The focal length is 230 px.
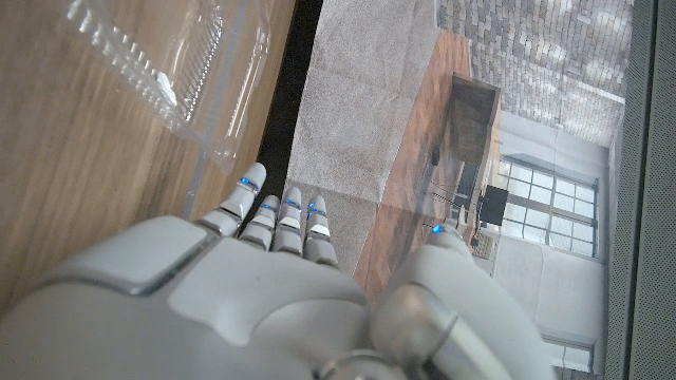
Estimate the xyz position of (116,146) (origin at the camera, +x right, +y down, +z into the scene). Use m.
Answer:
(-0.125, -0.026, 0.135)

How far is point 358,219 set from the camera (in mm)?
474

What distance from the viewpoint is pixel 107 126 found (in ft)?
0.416

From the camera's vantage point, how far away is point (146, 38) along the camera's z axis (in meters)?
0.138

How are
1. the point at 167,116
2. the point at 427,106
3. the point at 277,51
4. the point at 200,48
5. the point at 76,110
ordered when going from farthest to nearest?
the point at 427,106 > the point at 277,51 > the point at 200,48 > the point at 167,116 > the point at 76,110

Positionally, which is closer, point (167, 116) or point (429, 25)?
point (167, 116)

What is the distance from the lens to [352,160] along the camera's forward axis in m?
0.478

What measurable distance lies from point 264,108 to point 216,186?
8.05 inches

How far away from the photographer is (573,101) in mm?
571

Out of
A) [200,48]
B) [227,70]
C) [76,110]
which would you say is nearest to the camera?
[76,110]

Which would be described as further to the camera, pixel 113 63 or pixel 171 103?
pixel 171 103

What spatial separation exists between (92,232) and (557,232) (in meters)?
0.777

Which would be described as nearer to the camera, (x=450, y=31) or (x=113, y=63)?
(x=113, y=63)

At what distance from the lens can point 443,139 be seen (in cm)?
51.1

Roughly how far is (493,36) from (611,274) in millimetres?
593

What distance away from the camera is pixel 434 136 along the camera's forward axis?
20.01 inches

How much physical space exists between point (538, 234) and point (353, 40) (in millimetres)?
575

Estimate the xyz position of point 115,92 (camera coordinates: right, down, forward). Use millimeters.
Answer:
(-118, -52, 127)

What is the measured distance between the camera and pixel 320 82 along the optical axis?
0.476 meters

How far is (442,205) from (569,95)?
0.425m

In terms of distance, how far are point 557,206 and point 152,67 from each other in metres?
0.758

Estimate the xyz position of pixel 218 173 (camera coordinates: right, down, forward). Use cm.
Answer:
(-14.6, -2.6, 29.7)

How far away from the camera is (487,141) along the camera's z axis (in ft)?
1.730
